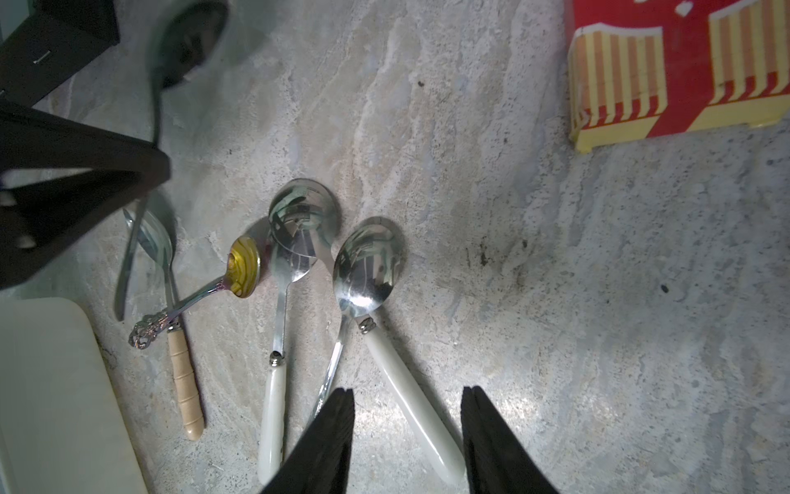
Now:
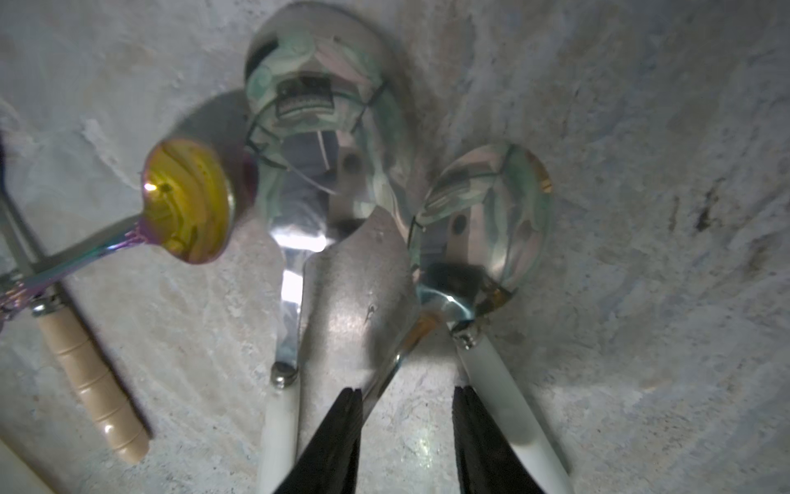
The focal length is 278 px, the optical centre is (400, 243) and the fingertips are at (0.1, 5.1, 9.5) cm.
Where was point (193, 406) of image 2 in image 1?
[231, 399]
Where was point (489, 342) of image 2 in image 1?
[387, 339]
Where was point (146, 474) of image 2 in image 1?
[197, 460]
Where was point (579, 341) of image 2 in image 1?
[440, 339]
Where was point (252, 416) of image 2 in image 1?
[263, 406]
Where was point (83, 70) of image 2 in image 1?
[214, 211]
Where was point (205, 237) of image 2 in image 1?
[249, 280]
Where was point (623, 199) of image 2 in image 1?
[440, 251]
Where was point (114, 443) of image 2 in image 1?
[185, 421]
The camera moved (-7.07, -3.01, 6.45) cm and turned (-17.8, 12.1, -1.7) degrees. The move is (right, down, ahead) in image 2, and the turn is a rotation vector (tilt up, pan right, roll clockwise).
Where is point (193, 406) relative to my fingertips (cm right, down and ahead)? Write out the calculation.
Match in image 1: (231, 399)
Lens distortion: small
Corrected for the turn = (231, 399) rotated by (17.8, -12.1, 1.7) degrees = (162, 309)
Disparity in y = 309 − 406 = -97 px
Pixels from centre = 309 − 243 = 66 px
Depth = (focal length × move down − pixels from centre × move ahead) ÷ disparity = (278 × (-3.01) − 66 × 6.45) ÷ (-97) = (-836.78 − 425.7) ÷ (-97) = -1262.48 ÷ (-97) = 13.0 cm
Right of the camera ≈ -9.8 cm
Down from the camera ≈ 7.1 cm
Offset = (right, down, depth) − fingertips = (-9.8, 7.1, 13.0) − (0.1, 5.1, 9.5) = (-9.9, 2.0, 3.5) cm
Between the fingers? no
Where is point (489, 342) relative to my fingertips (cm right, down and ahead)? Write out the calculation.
Match in image 1: (387, 339)
Lens distortion: small
Corrected for the turn = (387, 339) rotated by (17.8, -12.1, 1.7) degrees = (327, 249)
Disparity in x = 327 − 489 = -162 px
Pixels from centre = 327 − 400 = -73 px
Depth = (focal length × move right − pixels from centre × move ahead) ÷ disparity = (278 × (-7.07) − (-73) × 6.45) ÷ (-162) = (-1965.46 − (-470.85)) ÷ (-162) = -1494.61 ÷ (-162) = 9.2 cm
Right of the camera ≈ 3.0 cm
Down from the camera ≈ 3.1 cm
Offset = (right, down, depth) − fingertips = (3.0, 3.1, 9.2) − (0.1, 5.1, 9.5) = (2.9, -2.0, -0.3) cm
Between the fingers? no
